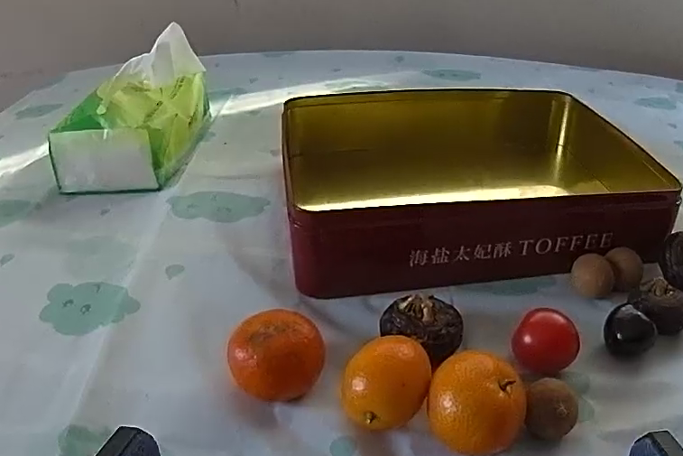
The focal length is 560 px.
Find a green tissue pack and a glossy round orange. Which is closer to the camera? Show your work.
Green tissue pack: pixel (136, 129), depth ≈ 35.8 cm
Glossy round orange: pixel (277, 349), depth ≈ 22.2 cm
Comparison: 22.2 < 35.8
Closer: glossy round orange
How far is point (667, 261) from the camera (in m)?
0.299
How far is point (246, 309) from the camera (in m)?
0.282
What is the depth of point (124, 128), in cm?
35.7
